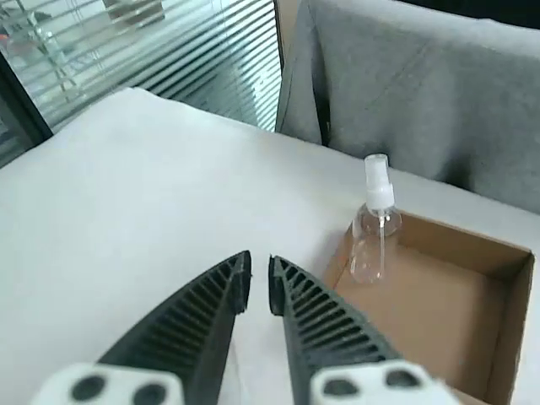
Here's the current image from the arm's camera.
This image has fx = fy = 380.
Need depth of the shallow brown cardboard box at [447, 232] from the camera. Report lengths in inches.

14.7

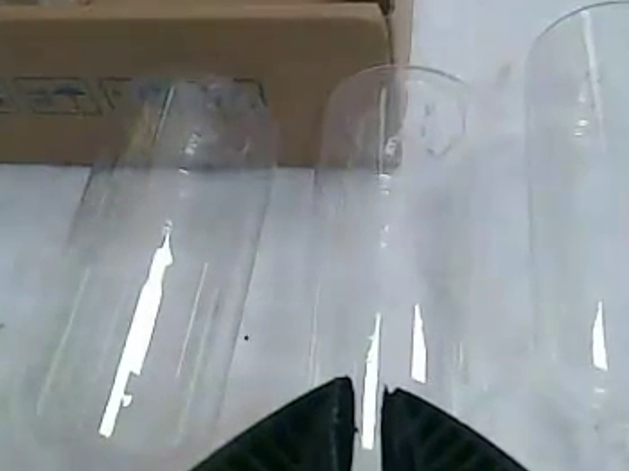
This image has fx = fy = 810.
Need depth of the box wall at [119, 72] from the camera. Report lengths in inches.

8.7

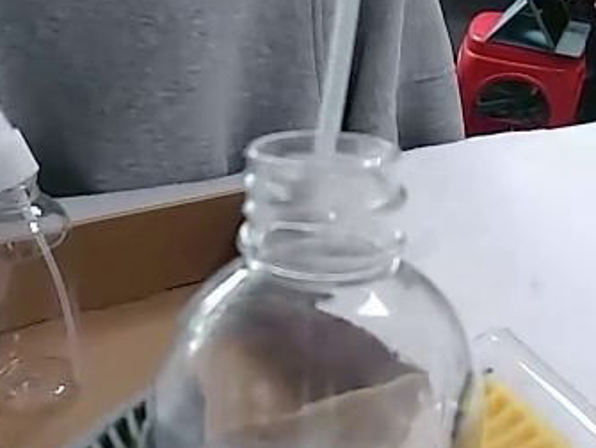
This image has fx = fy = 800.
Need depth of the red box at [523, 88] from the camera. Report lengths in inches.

58.2

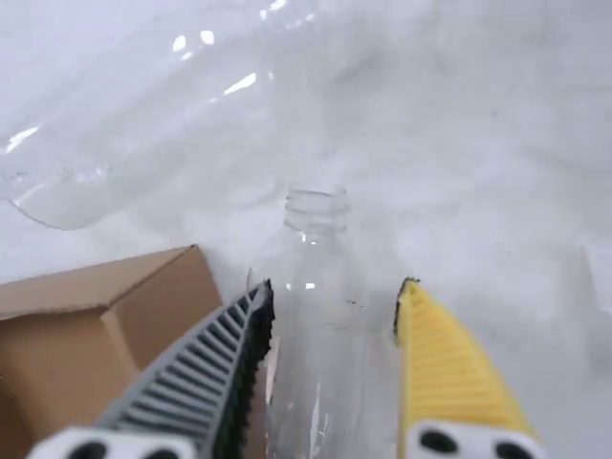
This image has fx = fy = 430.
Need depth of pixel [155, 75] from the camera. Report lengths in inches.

6.1

